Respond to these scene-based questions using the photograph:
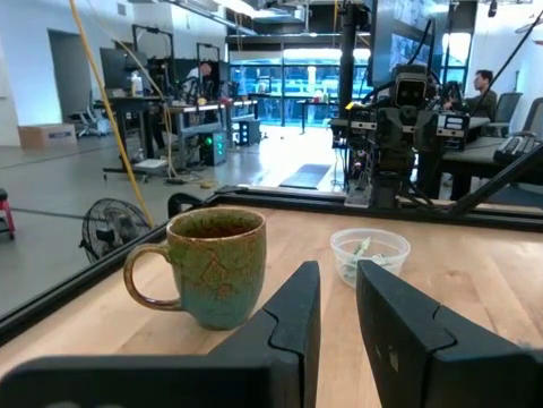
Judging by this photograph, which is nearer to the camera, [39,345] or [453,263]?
[39,345]

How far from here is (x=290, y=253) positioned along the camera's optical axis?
0.581 m

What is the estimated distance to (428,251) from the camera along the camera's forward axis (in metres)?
0.584

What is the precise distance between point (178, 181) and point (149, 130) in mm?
1024

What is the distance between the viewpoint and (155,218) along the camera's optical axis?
120.56 inches

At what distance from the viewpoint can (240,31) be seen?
518.0 centimetres

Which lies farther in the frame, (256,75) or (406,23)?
(256,75)

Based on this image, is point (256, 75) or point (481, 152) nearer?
point (481, 152)

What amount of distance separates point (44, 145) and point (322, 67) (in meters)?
4.091

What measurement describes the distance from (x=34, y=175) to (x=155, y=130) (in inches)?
56.88

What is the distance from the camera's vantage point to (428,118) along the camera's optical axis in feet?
1.743

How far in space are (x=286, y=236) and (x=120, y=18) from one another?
5395 mm

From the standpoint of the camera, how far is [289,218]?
2.433ft

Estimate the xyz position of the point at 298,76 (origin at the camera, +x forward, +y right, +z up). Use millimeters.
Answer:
(5021, 375, 1743)

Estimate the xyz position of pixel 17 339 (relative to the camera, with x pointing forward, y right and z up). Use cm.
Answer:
(38.6, -25.4, -13.6)

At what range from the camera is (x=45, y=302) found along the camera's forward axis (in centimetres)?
42.7

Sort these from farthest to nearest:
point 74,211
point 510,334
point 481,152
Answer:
point 74,211
point 481,152
point 510,334

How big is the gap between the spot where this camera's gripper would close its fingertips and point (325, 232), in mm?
563

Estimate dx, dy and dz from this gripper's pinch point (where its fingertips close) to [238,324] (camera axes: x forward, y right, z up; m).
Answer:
(0.292, -0.055, -0.111)

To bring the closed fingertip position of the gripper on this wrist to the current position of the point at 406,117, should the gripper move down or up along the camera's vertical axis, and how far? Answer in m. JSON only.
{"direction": "up", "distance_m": 0.158}

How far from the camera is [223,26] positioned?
17.482ft

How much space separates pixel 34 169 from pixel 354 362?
5.303m

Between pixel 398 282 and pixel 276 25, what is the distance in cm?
559.5

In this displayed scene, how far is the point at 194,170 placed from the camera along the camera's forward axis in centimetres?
445.2

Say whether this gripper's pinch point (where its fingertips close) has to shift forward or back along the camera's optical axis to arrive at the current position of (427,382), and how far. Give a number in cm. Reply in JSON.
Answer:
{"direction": "back", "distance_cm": 5.0}

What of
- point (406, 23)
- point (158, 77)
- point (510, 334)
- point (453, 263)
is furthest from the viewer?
point (158, 77)

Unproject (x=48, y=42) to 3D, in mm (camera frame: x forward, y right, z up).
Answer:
(5393, -3117, 2261)
